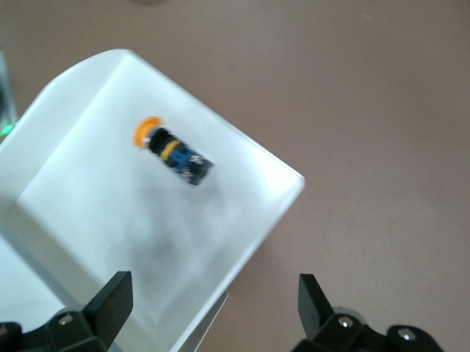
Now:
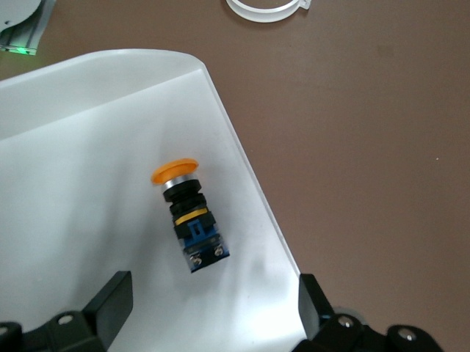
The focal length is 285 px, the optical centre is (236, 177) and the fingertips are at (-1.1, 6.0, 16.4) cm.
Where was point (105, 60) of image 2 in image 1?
[59, 85]
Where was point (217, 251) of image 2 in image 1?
[197, 161]
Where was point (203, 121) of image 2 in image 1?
[150, 89]
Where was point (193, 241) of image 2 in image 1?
[180, 164]
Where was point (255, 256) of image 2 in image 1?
[231, 155]
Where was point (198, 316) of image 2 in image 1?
[216, 213]
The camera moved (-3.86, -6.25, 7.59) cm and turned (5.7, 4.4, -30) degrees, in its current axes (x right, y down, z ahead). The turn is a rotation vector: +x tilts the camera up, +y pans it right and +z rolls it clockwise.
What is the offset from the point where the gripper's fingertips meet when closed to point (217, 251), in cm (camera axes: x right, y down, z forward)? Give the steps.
In image 1: (197, 161)
Lens distortion: small
With the camera's turn undone = (197, 161) rotated by (-5.7, -4.4, 30) degrees = (182, 165)
Shift in y = 165 - 251 = -86 px
Pixels from centre = 165 - 177 = -12 px
Depth = (focal length * move down - pixels from centre * move ahead) / shift = (285 * (-6.25) - (-12) * 7.59) / (-86) = (-1781.25 - (-91.08)) / (-86) = -1690.17 / (-86) = 19.7 cm
Right of the camera = (x - centre x) * depth / focal length = (217 - 236) * 19.7 / 285 = -1.3 cm
Down from the camera = (y - centre y) * depth / focal length = (251 - 177) * 19.7 / 285 = 5.1 cm
Offset = (right, down, depth) - fingertips = (-1.3, 5.1, 19.7) - (-1.1, 6.0, 16.4) = (-0.2, -0.9, 3.3) cm
Would the fingertips close on that exact spot? no
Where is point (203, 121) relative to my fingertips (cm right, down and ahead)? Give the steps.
In image 1: (150, 89)
Lens distortion: small
With the camera's turn undone = (150, 89) rotated by (-5.7, -4.4, 30) degrees = (178, 81)
Shift in y = 81 - 121 = -40 px
Pixels from centre = 81 - 177 = -96 px
Depth = (focal length * move down - pixels from centre * move ahead) / shift = (285 * (-6.25) - (-96) * 7.59) / (-40) = (-1781.25 - (-728.64)) / (-40) = -1052.61 / (-40) = 26.3 cm
Right of the camera = (x - centre x) * depth / focal length = (203 - 236) * 26.3 / 285 = -3.0 cm
Down from the camera = (y - centre y) * depth / focal length = (121 - 177) * 26.3 / 285 = -5.2 cm
Offset = (right, down, depth) - fingertips = (-3.0, -5.2, 26.3) - (-1.1, 6.0, 16.4) = (-1.9, -11.2, 9.9) cm
Would the fingertips close on that exact spot? no
